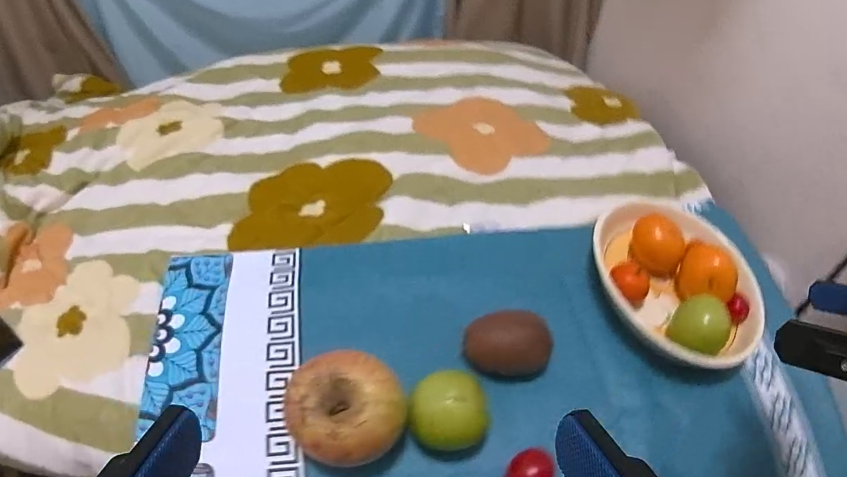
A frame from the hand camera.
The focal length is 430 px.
[request] If the photo is flipped horizontally, on which side of the tomato at pixel (529, 473) would the apple appear: left or right?
[reply] right
[request] In the camera's view, should the gripper head left or right to get from the kiwi to the apple?
[reply] left
